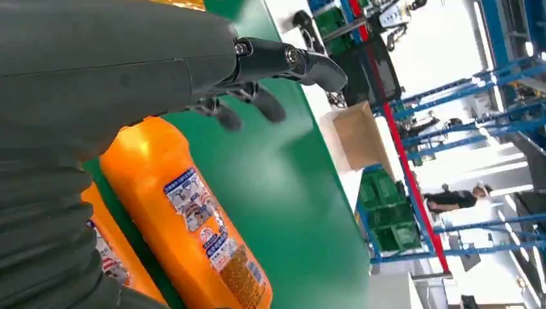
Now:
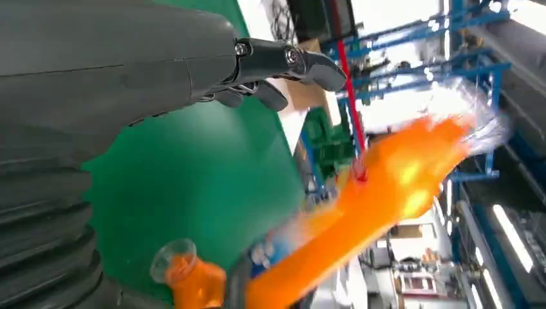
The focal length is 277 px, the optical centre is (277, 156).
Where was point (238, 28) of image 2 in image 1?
[296, 93]
